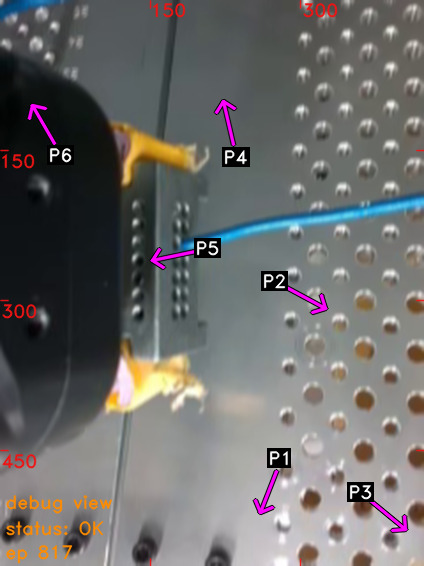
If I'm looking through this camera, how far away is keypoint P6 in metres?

Approx. 0.07 m.

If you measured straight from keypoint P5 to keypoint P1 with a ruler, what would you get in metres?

Approx. 0.15 m.

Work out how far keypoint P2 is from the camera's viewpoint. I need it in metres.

Approx. 0.23 m.

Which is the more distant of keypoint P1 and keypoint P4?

Keypoint P4.

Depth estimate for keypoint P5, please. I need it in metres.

Approx. 0.11 m.

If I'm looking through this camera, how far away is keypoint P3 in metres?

Approx. 0.21 m.

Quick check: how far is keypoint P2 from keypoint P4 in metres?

Approx. 0.12 m.

